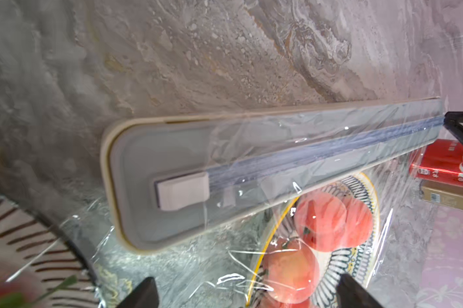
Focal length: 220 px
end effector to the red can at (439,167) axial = 234 mm
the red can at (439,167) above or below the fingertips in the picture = above
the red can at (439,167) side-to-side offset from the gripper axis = 294 mm right
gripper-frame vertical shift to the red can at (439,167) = 72 mm down
